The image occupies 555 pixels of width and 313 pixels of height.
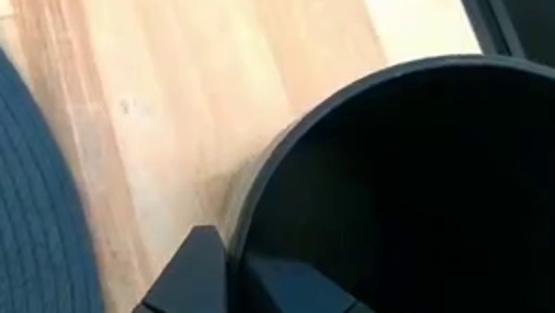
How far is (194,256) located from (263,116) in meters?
0.144

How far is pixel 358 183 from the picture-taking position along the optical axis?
15.5cm

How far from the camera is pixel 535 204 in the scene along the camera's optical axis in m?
0.127

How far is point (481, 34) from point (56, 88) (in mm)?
176

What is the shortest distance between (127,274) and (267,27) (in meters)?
0.109

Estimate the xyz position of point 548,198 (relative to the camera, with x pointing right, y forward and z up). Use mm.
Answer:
(50, 124, -8)

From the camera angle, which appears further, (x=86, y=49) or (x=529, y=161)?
(x=86, y=49)

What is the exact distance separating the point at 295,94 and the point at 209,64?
0.115ft

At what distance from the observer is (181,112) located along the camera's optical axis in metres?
0.221

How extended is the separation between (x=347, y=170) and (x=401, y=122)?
2.3 cm

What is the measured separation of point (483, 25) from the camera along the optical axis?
27.0 centimetres

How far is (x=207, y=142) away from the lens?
0.222m

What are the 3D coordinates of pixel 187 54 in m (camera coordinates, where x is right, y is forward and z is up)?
(-0.035, 0.226, 0.039)

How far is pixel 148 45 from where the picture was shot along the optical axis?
0.222m

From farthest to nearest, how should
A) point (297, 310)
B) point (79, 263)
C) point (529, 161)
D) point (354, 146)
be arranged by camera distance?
point (79, 263) → point (354, 146) → point (529, 161) → point (297, 310)

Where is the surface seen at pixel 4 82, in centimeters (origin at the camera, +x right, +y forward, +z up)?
(-9.5, 19.7, 2.6)

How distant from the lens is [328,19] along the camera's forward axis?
24.8cm

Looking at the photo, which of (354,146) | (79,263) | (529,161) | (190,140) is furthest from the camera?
(190,140)

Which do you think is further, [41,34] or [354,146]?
[41,34]

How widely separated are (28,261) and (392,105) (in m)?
0.130

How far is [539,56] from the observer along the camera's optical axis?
0.628m

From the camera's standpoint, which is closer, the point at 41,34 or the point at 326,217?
the point at 326,217

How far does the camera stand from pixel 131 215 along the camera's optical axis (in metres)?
0.208
